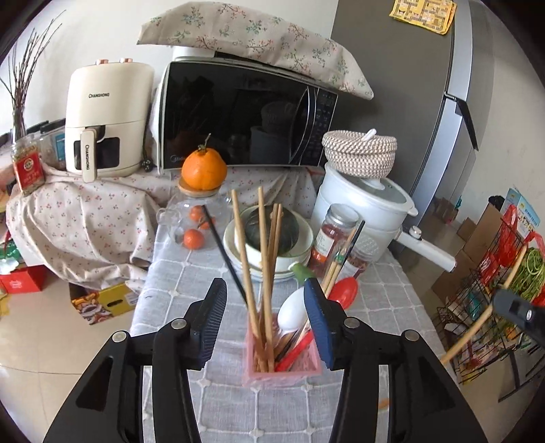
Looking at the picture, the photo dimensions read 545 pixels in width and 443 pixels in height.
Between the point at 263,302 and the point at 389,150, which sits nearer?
the point at 263,302

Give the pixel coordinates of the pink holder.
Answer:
(283, 370)

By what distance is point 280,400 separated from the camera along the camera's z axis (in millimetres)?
216

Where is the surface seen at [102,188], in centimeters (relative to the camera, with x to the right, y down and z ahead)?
(-38.2, -9.6, 37.0)

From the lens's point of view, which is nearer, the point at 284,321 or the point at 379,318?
the point at 284,321

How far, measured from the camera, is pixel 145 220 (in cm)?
44.2

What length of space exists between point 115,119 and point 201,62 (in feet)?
0.74

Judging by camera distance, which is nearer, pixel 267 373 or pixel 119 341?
pixel 119 341

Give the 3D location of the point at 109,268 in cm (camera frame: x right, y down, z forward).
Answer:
(-42.9, 10.4, 44.9)

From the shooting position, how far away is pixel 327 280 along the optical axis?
198 millimetres

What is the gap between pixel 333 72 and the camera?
1.342ft

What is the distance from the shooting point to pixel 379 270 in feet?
1.56

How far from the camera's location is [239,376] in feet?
0.78

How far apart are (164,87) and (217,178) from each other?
9.17 inches

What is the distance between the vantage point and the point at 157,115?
358 millimetres

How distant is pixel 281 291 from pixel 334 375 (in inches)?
7.15

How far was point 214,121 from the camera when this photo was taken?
40.7cm

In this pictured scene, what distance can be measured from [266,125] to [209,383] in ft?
1.77
